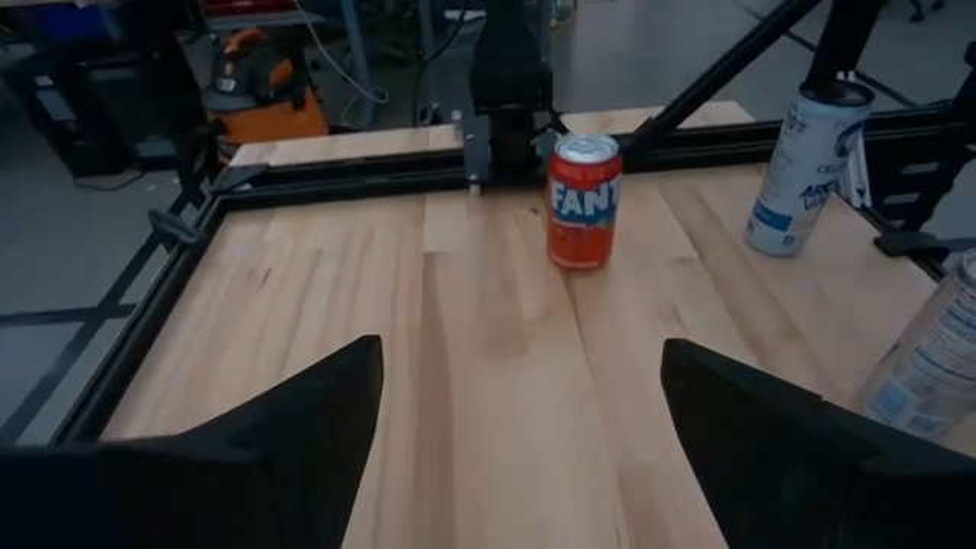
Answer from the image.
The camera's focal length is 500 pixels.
Operator: vertical offset of the white-and-blue can near column 828, row 113 from the tool axis in the tool frame?
Options: up 1.8 inches | down 1.8 inches
Robot: up 1.8 inches
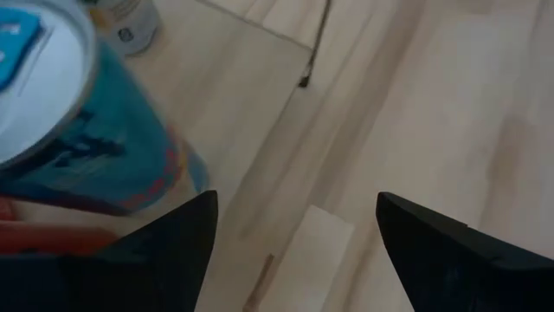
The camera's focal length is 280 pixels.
Operator: vertical offset of the blue-topped can from the tool axis in the tool frame?
Options: up 1.2 inches | down 1.2 inches
Robot: up 1.2 inches
